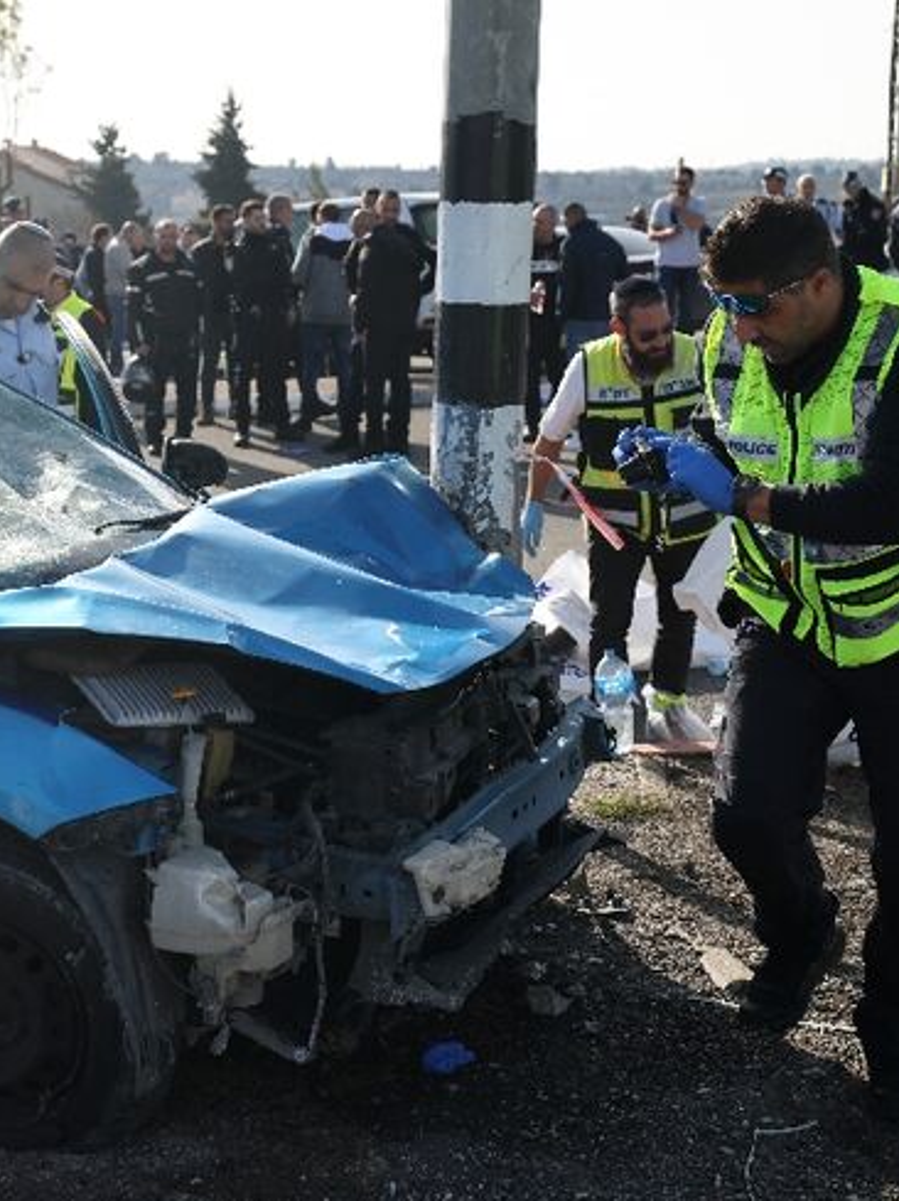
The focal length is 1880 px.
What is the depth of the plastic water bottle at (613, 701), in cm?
616.2
